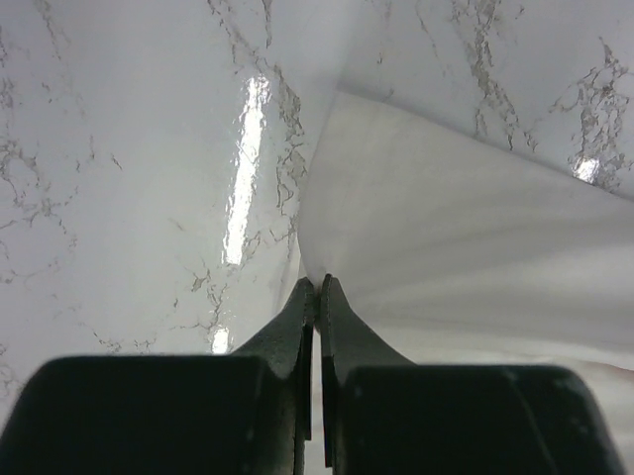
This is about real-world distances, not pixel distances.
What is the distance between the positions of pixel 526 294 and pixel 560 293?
0.82 inches

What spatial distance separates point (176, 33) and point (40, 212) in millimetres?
130

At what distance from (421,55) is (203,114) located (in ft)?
0.360

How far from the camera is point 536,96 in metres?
0.189

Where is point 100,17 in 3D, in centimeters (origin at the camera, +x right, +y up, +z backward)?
(-10.2, 10.2, -17.6)

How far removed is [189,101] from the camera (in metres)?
0.192

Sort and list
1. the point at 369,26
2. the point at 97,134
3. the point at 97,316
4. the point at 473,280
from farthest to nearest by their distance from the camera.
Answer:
the point at 97,316 > the point at 473,280 > the point at 97,134 > the point at 369,26

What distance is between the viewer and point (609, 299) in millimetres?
234

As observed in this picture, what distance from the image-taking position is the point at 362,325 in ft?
0.318

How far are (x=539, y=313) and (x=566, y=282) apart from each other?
2.5 centimetres

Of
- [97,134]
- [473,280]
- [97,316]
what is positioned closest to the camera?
[97,134]

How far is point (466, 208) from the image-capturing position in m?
0.210

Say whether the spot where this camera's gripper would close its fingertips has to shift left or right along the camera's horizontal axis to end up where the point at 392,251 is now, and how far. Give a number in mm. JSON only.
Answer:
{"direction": "right", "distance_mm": 41}

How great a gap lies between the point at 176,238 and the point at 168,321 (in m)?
0.062

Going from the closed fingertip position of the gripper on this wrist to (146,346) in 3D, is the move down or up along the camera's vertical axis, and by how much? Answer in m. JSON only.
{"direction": "down", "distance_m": 0.055}

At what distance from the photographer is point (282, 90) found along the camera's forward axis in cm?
18.9

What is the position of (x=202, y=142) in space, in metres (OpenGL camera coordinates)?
(-0.062, 0.050, -0.201)

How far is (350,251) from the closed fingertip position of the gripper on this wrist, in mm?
75

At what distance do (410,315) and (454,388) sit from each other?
0.703 ft

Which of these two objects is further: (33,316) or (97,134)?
(33,316)

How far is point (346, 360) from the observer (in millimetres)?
74

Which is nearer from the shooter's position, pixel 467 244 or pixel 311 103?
pixel 311 103

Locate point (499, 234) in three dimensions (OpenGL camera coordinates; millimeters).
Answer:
(99, 3, -216)

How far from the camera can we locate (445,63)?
0.600 feet

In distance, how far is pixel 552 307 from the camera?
0.237m

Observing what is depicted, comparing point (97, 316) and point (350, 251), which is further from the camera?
point (97, 316)

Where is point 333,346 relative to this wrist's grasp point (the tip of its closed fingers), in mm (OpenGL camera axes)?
(4, -4, 66)
